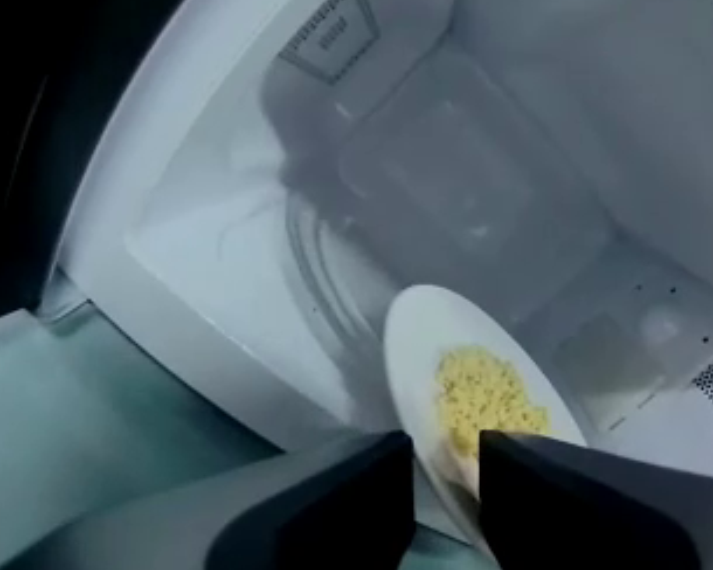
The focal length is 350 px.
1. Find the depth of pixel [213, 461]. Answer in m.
I'd estimate 0.130 m.
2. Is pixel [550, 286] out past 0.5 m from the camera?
No.
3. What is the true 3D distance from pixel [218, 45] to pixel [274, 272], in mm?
About 95 mm, straight-line.
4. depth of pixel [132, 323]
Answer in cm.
Somewhere near 12.4 cm.
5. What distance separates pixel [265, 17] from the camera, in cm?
It's about 7.8 cm away.
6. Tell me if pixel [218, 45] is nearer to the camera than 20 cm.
Yes.
